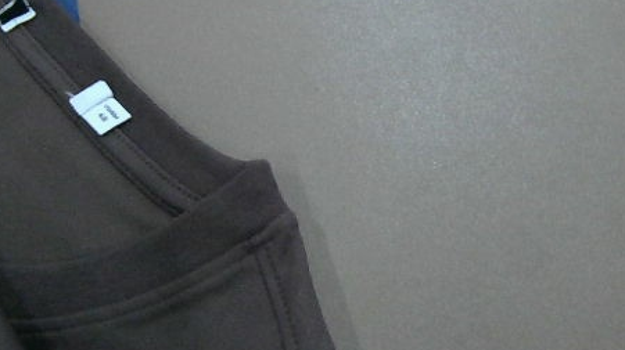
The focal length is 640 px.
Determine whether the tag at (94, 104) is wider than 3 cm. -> Nope
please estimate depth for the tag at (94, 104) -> 21.2 cm
